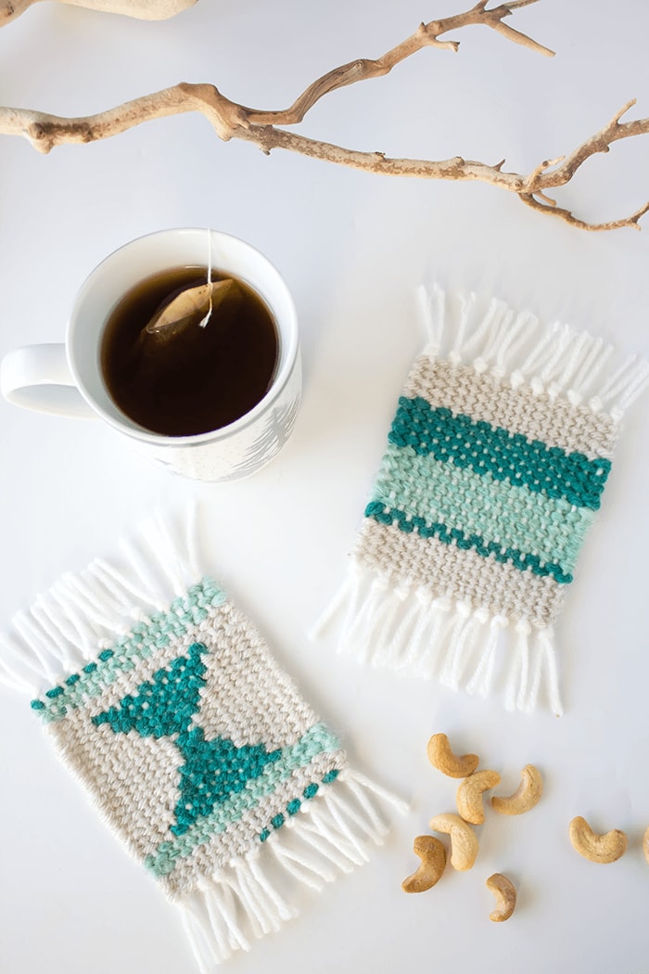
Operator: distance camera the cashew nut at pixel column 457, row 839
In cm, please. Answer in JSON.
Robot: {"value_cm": 49}
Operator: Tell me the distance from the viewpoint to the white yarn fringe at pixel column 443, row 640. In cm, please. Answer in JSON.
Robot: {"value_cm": 51}
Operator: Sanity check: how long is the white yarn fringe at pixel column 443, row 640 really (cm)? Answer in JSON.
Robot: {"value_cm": 10}
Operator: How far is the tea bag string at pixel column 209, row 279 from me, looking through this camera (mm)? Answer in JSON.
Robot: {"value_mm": 458}
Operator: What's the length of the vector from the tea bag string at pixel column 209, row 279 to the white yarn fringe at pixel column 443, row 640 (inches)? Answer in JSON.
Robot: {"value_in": 7}
